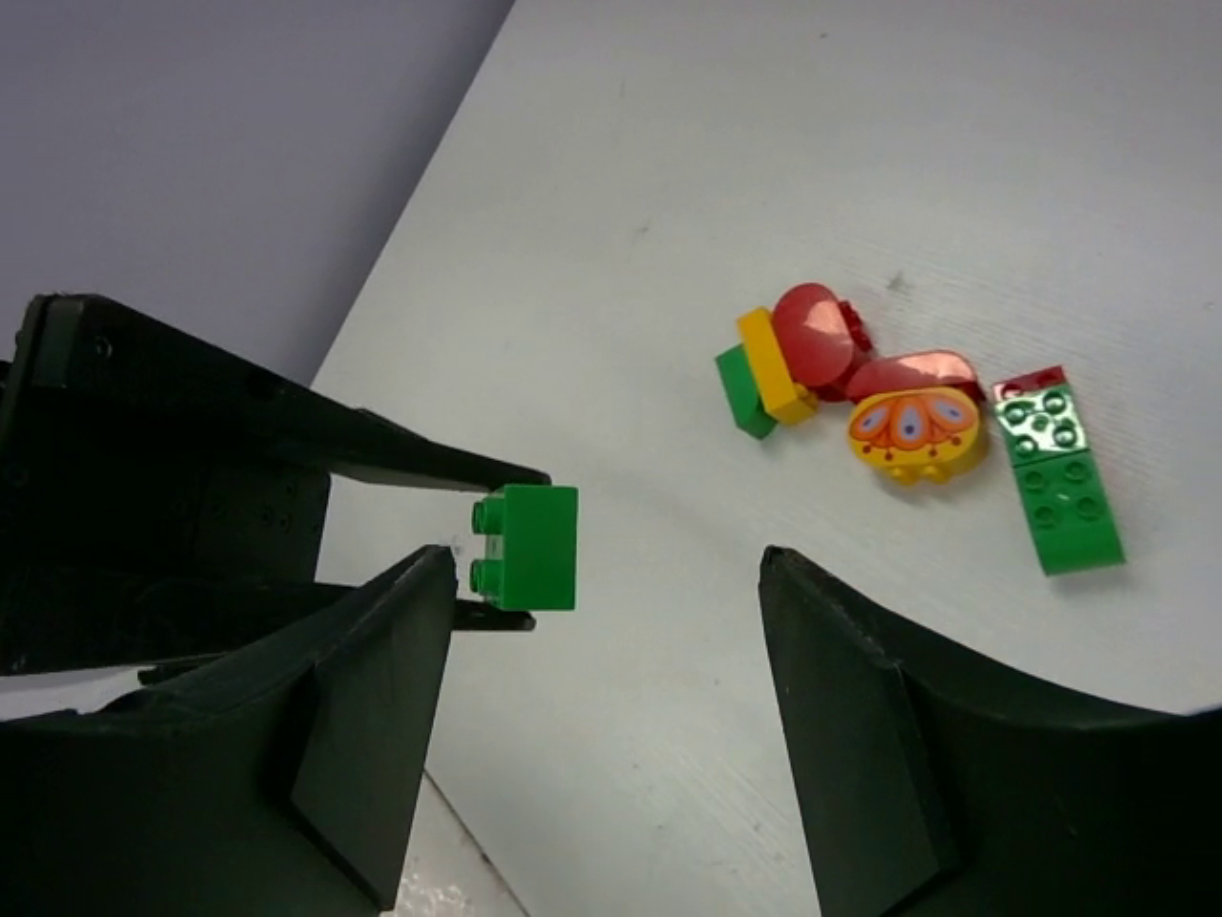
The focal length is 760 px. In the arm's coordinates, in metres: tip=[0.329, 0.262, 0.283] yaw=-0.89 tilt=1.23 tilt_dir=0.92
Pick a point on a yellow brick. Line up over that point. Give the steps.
Yellow brick: pixel (783, 396)
Where the gripper would land: (924, 639)
Offset right in the picture ≈ -0.051 m
Offset up in the picture ≈ 0.129 m
Picture right, in the arm's axes = (cos(yaw), sin(yaw)) = (cos(-0.89), sin(-0.89)) = (0.629, -0.777)
Picture up, in the arm's axes = (-sin(yaw), cos(yaw)) = (0.777, 0.629)
Move = offset right · picture right + offset up · picture up = -0.051 · (0.629, -0.777) + 0.129 · (0.777, 0.629) = (0.068, 0.121) m
New position = tip + move = (0.329, 0.262) + (0.068, 0.121) = (0.397, 0.383) m
Distance to move = √(0.068² + 0.121²) = 0.139 m
Lined up before the move (within 0.02 m)? 0.139 ≥ 0.02, so no
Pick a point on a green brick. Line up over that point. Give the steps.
Green brick: pixel (527, 520)
Where the gripper would land: (924, 639)
Offset right in the picture ≈ -0.038 m
Offset up in the picture ≈ 0.017 m
Picture right, in the arm's axes = (cos(yaw), sin(yaw)) = (cos(-0.89), sin(-0.89)) = (0.629, -0.777)
Picture up, in the arm's axes = (-sin(yaw), cos(yaw)) = (0.777, 0.629)
Move = offset right · picture right + offset up · picture up = -0.038 · (0.629, -0.777) + 0.017 · (0.777, 0.629) = (-0.011, 0.040) m
New position = tip + move = (0.329, 0.262) + (-0.011, 0.040) = (0.318, 0.302) m
Distance to move = √((-0.011)² + 0.040²) = 0.041 m
Lined up before the move (within 0.02 m)? 0.041 ≥ 0.02, so no
